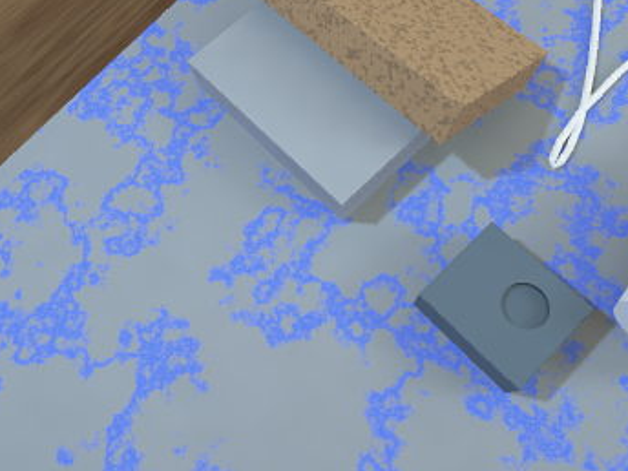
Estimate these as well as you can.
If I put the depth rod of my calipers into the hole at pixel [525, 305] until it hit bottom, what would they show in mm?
4
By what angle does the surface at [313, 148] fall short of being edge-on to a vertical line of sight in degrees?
90
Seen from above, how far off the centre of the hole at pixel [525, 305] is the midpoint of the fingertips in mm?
110
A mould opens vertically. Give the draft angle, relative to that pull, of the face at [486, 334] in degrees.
90
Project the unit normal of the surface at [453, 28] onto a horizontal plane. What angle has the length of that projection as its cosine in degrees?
64
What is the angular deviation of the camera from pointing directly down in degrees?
19
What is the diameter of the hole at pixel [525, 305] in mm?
23
